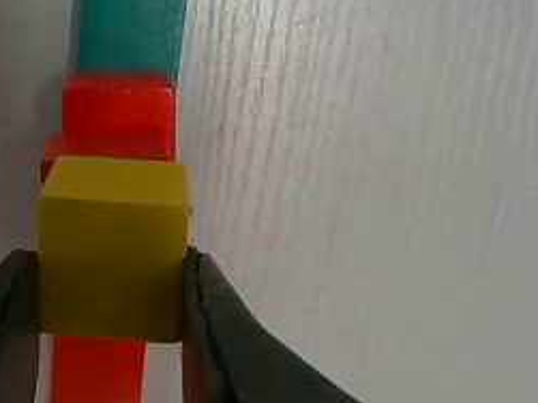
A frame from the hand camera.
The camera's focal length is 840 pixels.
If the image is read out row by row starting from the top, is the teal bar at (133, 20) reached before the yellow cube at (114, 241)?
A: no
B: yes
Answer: B
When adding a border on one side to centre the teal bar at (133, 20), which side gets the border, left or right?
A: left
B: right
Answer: A
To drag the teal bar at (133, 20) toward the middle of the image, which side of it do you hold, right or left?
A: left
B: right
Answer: B
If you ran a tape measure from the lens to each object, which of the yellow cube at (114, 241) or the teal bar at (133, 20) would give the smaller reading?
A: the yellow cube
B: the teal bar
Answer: A
